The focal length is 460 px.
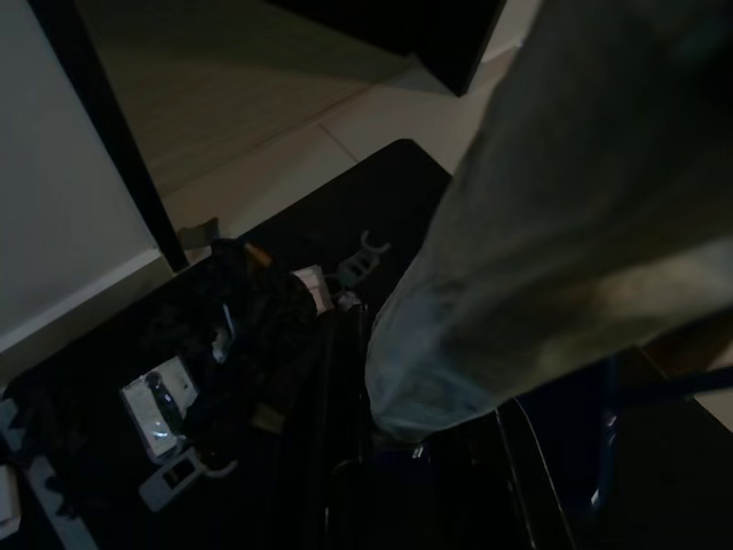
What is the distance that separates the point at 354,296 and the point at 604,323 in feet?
2.695

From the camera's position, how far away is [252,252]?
749mm

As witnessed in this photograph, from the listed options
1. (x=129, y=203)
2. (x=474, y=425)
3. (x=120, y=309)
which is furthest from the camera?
(x=120, y=309)

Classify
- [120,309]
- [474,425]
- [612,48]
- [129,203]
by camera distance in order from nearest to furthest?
[612,48] → [474,425] → [129,203] → [120,309]

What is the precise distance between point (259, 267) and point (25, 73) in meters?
0.393

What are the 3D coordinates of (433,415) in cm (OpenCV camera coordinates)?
(1.0, 2.0, 6.6)

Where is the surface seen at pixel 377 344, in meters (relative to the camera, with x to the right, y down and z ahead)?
(0.002, 0.011, 0.070)

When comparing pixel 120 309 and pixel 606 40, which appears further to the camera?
pixel 120 309

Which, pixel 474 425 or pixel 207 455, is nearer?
pixel 474 425

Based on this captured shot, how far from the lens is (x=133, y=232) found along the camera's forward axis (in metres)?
0.719

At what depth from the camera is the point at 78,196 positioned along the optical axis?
0.586m

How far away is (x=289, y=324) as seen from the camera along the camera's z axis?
0.759 m

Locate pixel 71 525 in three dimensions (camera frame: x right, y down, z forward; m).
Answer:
(-0.445, 0.379, 0.688)

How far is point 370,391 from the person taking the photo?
7.1 cm

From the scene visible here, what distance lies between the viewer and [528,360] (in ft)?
0.198

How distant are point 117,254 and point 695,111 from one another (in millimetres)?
817

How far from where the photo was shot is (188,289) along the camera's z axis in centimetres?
83.5

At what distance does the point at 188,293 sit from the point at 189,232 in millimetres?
133

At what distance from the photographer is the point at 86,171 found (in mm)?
562

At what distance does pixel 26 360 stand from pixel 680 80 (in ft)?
3.091

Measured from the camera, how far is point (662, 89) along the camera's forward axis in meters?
0.038

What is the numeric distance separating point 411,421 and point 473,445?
0.010 meters

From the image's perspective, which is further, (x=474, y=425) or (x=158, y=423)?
(x=158, y=423)
